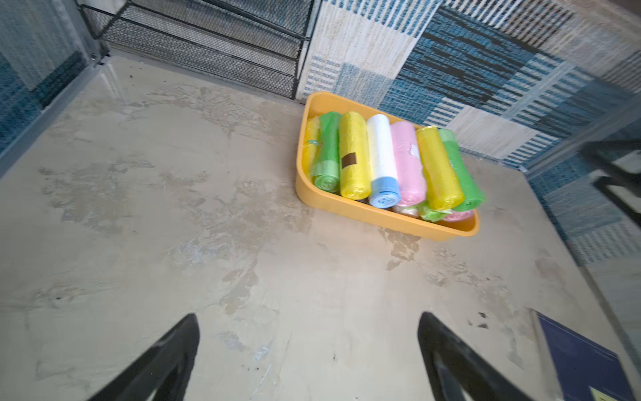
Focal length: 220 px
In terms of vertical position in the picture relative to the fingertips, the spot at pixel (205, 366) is further down.
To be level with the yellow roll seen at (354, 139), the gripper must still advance 28.9 centimetres.
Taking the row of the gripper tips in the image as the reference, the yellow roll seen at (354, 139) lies above it.
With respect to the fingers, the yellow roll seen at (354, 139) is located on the right.
